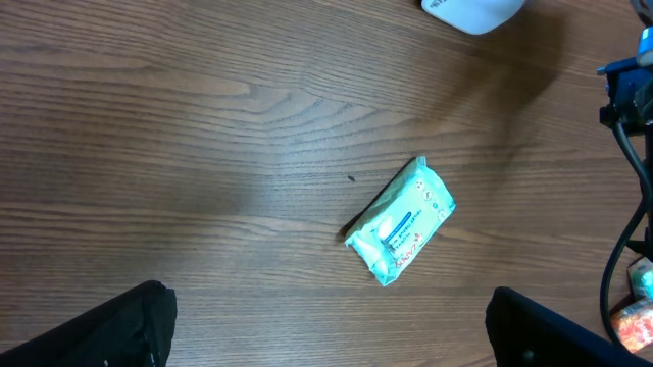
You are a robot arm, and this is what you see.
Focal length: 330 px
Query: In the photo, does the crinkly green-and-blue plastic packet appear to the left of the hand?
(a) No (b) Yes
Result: (a) No
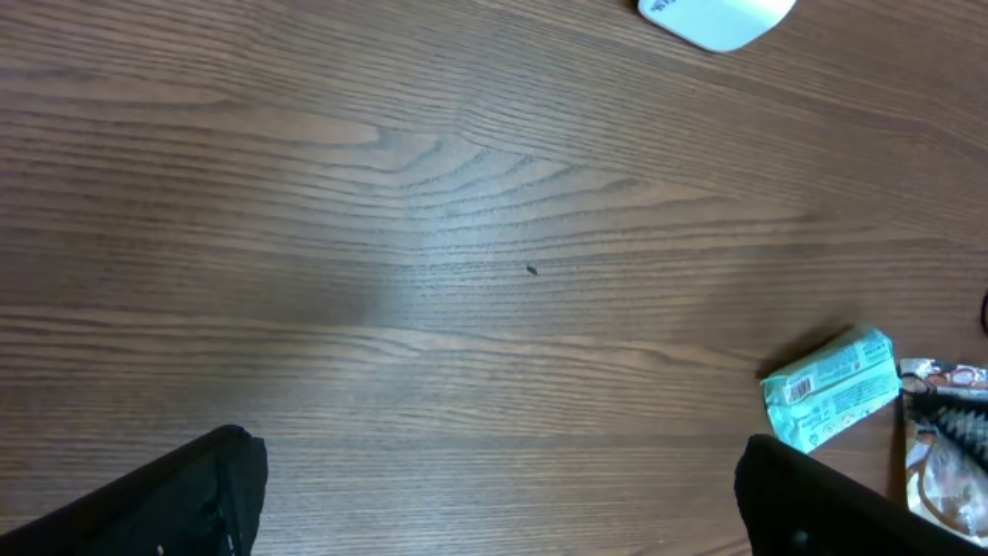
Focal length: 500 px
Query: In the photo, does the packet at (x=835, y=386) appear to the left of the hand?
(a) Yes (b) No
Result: (b) No
